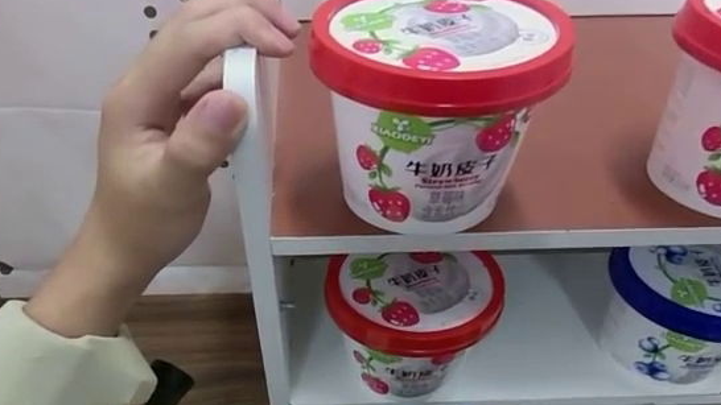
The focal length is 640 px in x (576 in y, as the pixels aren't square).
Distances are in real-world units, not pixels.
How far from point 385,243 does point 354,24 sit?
0.322ft

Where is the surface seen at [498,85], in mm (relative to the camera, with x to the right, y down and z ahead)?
(47, -44, 229)

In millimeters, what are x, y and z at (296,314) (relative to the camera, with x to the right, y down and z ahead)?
(-43, 83, 418)

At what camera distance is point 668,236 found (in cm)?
29.1

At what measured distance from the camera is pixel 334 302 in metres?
0.342

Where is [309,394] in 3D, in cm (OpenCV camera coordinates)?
(-3.1, 12.8, 37.2)

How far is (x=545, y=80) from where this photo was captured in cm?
23.6

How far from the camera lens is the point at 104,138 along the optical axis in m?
0.268

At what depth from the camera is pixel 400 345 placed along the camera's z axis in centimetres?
34.2

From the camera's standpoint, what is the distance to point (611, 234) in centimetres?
28.6

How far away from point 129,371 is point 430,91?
0.195m

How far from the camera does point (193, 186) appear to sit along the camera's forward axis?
9.59 inches

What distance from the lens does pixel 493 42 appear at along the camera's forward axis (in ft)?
0.788

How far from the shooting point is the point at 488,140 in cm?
24.2

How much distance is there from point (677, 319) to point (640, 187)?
0.311ft
